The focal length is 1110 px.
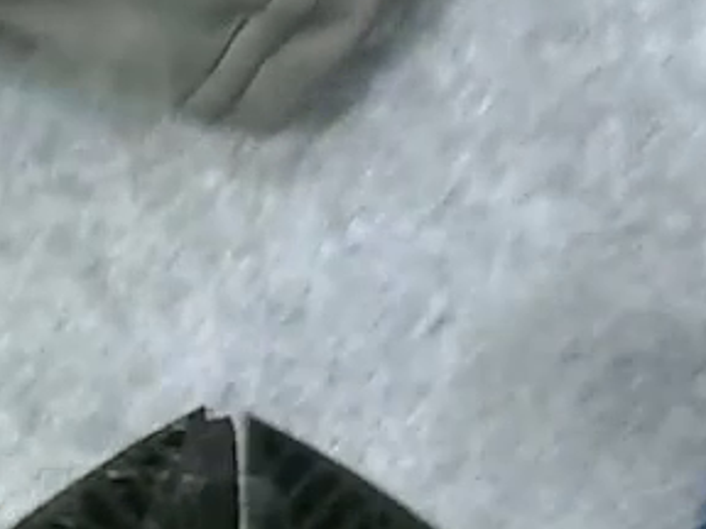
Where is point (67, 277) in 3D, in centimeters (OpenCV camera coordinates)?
(-5.1, 0.2, 19.5)

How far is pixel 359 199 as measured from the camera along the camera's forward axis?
0.643ft

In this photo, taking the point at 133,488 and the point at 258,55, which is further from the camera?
the point at 258,55

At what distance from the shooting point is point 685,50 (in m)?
0.20

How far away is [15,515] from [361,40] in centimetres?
10.9

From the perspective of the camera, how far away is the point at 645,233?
202 mm

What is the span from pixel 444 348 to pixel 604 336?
3.0 cm

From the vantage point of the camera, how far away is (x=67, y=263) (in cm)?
19.4

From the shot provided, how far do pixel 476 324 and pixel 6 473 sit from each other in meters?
0.09

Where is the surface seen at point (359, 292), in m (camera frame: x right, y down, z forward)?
(0.001, 0.005, 0.201)

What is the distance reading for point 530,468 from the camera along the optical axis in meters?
0.21

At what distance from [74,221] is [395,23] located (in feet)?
0.21

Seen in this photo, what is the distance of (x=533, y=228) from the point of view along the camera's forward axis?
20.0cm

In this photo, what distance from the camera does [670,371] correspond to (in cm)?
21.1

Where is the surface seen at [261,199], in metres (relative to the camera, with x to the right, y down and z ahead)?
(-0.016, -0.011, 0.194)

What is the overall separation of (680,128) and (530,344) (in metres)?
0.05

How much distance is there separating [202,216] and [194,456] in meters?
0.07

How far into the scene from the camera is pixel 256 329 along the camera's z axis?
0.20 metres

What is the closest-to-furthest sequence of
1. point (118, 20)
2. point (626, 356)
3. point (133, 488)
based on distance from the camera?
1. point (133, 488)
2. point (118, 20)
3. point (626, 356)

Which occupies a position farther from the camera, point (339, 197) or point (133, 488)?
point (339, 197)

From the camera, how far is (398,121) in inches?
7.58

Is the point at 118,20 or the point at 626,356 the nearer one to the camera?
the point at 118,20

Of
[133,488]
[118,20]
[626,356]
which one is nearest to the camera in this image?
[133,488]
